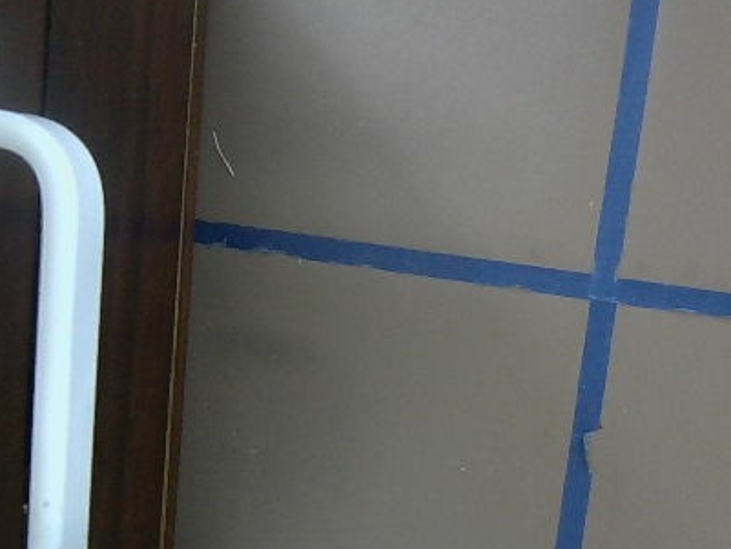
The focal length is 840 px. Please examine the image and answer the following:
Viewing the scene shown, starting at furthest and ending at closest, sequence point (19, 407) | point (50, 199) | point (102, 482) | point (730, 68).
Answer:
point (730, 68), point (102, 482), point (19, 407), point (50, 199)

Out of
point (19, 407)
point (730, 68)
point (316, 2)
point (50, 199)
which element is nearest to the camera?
point (50, 199)

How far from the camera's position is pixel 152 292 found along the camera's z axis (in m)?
0.302

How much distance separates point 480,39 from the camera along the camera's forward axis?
311mm

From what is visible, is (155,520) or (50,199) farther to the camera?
(155,520)

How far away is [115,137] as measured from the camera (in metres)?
0.262

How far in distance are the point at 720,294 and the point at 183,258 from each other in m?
0.202

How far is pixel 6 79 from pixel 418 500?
0.213 meters

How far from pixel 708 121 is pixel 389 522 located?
195mm

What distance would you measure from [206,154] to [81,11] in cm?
10.4

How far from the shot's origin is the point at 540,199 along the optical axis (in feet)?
1.026

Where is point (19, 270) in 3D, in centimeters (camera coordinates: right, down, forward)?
(-8.5, -0.1, 21.1)

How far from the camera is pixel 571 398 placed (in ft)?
1.040

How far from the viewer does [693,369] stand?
30.9 cm

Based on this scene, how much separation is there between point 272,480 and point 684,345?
0.551ft

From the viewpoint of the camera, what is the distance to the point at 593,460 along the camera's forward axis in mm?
317

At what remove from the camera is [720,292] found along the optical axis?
30.5 centimetres

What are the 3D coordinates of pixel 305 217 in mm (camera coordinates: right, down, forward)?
(-23, -22, 328)

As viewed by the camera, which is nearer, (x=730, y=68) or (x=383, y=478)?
(x=730, y=68)

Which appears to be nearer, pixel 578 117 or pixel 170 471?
pixel 578 117

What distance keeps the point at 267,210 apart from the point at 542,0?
5.14 inches

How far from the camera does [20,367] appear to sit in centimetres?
21.7

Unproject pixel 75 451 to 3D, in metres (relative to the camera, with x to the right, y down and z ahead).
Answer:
(-0.060, 0.037, 0.178)
